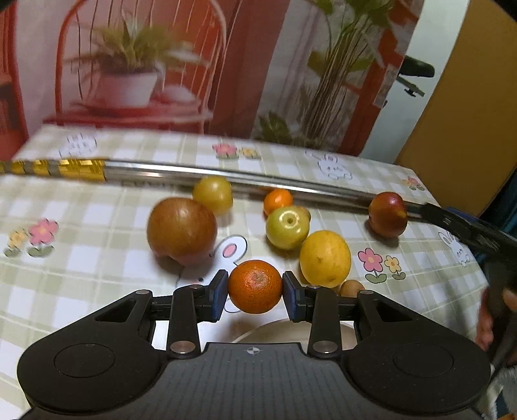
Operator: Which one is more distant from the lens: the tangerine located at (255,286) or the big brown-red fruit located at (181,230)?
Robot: the big brown-red fruit
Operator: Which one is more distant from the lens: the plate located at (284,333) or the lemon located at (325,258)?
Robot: the lemon
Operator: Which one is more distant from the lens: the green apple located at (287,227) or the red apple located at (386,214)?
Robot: the red apple
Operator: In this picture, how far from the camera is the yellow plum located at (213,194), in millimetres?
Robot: 253 millimetres
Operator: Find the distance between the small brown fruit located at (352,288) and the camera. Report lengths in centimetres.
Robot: 22.7 centimetres
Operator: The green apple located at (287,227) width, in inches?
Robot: 1.8 inches
